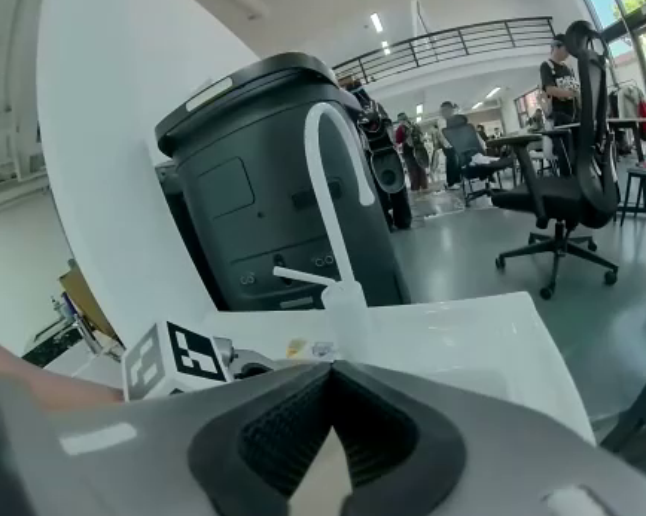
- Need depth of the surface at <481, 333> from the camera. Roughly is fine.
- 25 centimetres from the camera.
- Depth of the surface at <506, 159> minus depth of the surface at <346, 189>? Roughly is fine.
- That's about 149 centimetres.
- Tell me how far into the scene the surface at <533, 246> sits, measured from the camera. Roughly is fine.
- Somewhere near 95 centimetres.
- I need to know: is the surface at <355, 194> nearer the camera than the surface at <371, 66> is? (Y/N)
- Y
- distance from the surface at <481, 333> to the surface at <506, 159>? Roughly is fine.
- It's about 286 centimetres.
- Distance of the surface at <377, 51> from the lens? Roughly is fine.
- 391 centimetres, roughly.
